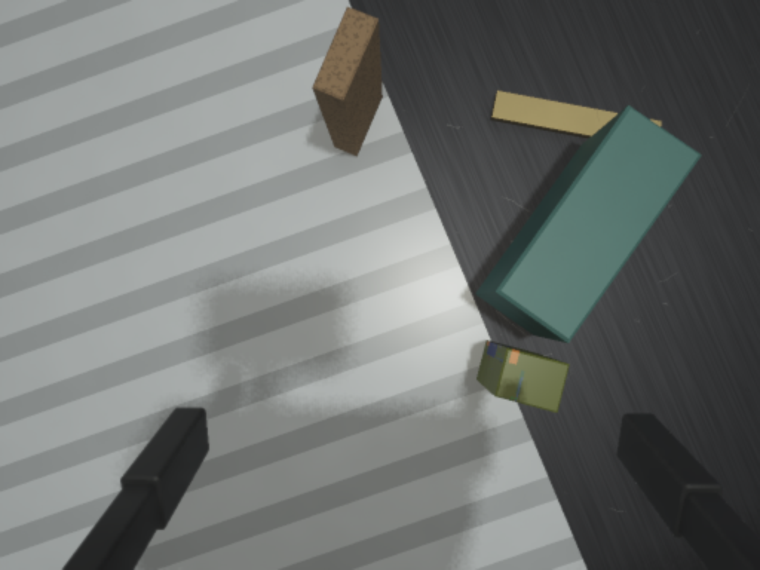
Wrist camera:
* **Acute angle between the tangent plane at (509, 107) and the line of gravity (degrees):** 90 degrees
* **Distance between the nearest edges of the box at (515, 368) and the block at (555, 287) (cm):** 0.8 cm
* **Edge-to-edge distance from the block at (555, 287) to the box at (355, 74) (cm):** 9.2 cm
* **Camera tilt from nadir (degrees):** 3 degrees
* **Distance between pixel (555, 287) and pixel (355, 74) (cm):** 11.6 cm
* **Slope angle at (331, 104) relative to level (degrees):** 90 degrees
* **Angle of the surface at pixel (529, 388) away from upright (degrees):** 90 degrees
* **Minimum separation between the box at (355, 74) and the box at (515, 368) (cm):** 11.7 cm
